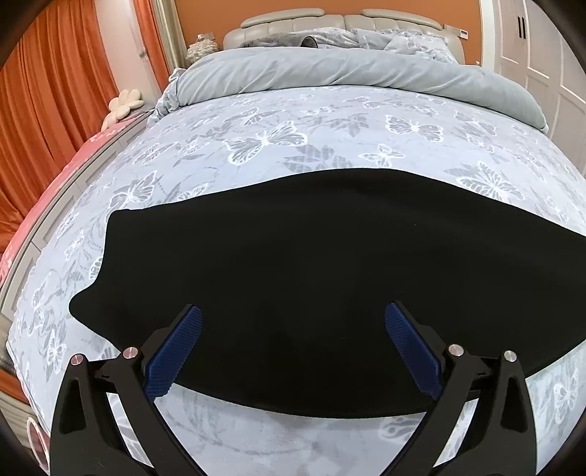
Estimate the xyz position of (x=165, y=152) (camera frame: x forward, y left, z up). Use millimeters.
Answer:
(446, 298, 203)

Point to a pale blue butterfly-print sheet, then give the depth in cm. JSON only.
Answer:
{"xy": [293, 128], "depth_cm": 40.0}

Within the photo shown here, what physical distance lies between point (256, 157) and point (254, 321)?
264 mm

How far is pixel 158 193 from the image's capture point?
0.32 m

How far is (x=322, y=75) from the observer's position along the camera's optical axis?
0.64m

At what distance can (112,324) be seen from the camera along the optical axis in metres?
0.17

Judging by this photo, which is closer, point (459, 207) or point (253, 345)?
point (253, 345)

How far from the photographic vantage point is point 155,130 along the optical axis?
64.7cm

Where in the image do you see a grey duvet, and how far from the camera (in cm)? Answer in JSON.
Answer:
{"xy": [348, 69], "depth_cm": 60.2}

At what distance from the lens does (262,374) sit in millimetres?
133

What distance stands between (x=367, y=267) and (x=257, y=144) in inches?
11.94

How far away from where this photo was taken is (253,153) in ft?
1.15

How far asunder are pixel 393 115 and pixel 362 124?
103mm

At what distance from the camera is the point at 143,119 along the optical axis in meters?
1.35

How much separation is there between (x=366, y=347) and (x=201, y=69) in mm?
1097

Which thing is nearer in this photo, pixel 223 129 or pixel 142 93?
pixel 223 129

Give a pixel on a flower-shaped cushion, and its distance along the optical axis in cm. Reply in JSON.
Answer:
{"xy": [124, 104], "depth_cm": 133.9}

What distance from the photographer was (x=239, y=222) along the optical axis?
213 millimetres

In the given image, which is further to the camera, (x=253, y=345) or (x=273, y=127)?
(x=273, y=127)

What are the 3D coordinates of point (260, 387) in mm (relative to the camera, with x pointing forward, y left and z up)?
(127, 21, -101)

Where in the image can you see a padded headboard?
(329, 22)
